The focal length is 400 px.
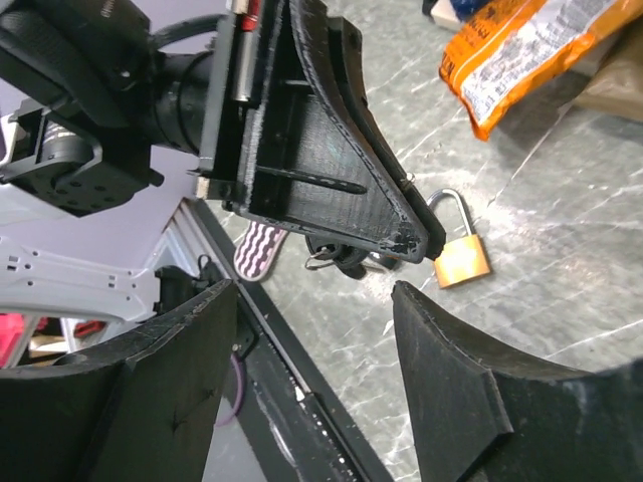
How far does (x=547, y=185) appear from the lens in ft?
1.317

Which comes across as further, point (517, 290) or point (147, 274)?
point (147, 274)

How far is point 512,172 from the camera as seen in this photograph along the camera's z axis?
0.426 metres

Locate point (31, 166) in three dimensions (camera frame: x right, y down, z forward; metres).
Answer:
(-0.180, -0.044, 0.236)

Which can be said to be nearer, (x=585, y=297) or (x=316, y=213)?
(x=316, y=213)

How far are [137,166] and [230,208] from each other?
4.03 inches

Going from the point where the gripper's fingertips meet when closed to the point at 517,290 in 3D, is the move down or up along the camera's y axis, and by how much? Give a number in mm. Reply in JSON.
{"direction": "down", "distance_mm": 34}

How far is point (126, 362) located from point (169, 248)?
81.6 cm

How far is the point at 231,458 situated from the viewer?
22.60 inches

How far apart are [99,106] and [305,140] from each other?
116 mm

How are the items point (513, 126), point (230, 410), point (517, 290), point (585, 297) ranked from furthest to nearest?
point (230, 410), point (513, 126), point (517, 290), point (585, 297)

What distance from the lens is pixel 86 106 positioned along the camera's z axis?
0.201 metres

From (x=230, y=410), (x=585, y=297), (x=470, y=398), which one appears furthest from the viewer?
(x=230, y=410)

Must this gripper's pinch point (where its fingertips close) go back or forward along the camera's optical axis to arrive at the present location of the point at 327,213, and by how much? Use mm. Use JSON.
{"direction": "forward", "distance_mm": 23}

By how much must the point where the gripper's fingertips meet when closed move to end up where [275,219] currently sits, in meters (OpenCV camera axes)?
(-0.018, -0.027, 0.027)

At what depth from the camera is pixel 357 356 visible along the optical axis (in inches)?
19.32

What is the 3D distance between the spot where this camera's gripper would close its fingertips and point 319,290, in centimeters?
40.8

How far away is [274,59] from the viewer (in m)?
0.166

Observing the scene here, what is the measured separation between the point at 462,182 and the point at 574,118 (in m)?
0.126

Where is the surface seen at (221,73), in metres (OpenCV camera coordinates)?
(-0.046, -0.071, 0.169)

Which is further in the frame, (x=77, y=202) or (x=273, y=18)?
(x=77, y=202)

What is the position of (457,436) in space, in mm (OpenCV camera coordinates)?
(24, 36, 72)

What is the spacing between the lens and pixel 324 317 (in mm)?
537

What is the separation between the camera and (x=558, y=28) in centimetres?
35.9

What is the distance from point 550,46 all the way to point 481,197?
6.20 inches

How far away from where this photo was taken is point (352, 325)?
0.506 metres

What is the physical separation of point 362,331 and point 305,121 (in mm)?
365
